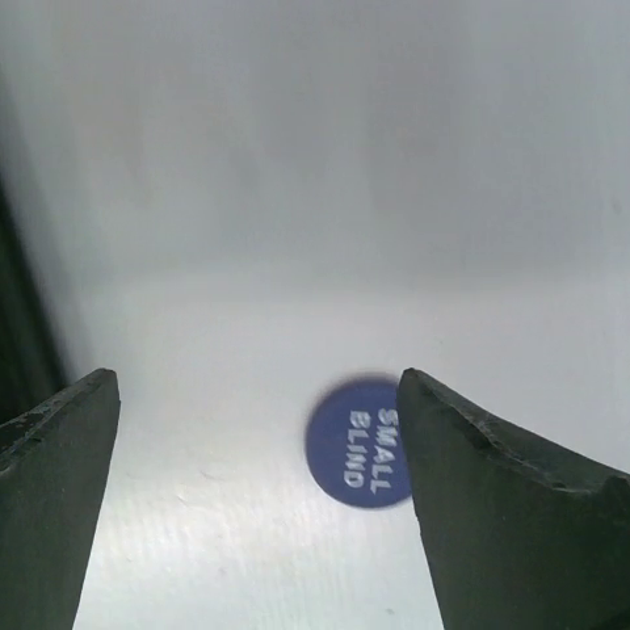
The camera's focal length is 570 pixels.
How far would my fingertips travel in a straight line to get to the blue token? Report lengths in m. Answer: 0.066 m
